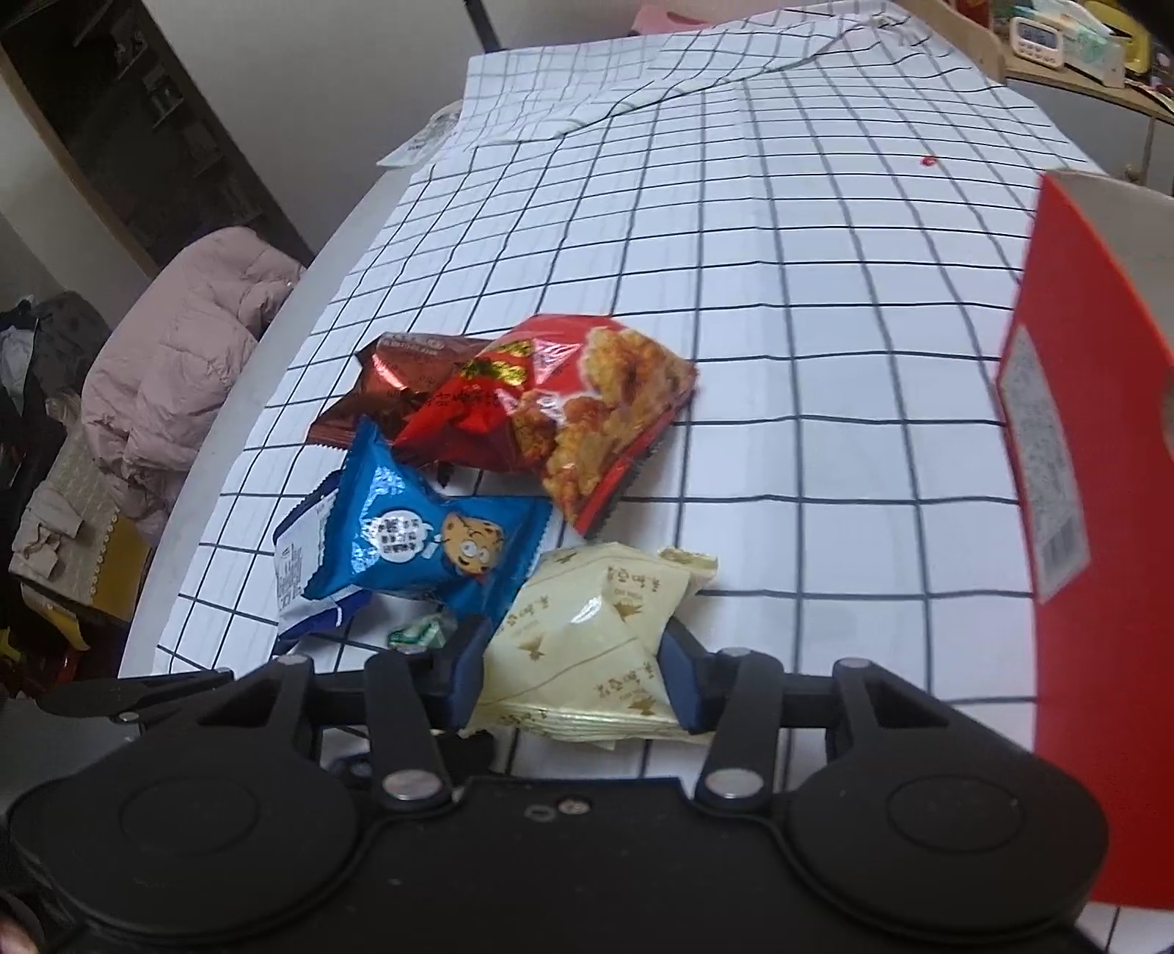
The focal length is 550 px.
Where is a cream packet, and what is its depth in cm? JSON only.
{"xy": [588, 646], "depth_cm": 12.7}
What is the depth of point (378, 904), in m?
0.038
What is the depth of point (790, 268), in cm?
26.9
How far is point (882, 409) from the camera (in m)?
0.207
